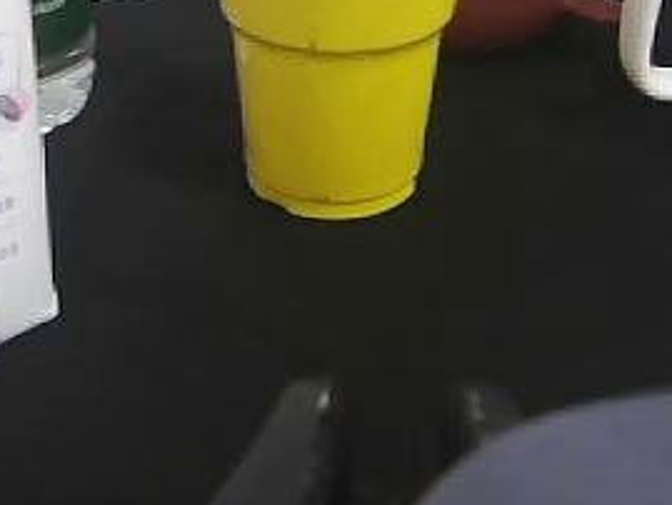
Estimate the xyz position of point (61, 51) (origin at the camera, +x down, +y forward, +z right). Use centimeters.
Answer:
(-5.7, 34.5, -7.7)

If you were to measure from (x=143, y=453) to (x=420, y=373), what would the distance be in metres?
0.061

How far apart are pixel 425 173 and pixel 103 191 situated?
0.287 ft

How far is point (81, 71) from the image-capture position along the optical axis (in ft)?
1.174

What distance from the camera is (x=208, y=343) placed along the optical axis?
10.74 inches

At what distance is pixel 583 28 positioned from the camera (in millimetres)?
425

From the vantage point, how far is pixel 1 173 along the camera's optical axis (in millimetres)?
253

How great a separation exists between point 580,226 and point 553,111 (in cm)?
6.6

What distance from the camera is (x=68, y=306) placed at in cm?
28.4

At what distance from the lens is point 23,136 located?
0.835 feet

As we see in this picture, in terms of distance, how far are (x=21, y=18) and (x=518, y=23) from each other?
20.3cm

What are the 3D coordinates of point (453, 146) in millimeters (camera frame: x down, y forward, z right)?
(-31, 351, 34)

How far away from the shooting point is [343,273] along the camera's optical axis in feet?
0.972

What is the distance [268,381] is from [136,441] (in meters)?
0.031

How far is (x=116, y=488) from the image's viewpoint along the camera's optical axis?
23.7 cm

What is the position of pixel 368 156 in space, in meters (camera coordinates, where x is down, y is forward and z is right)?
(-0.024, 0.310, 0.008)

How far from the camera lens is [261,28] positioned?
291mm
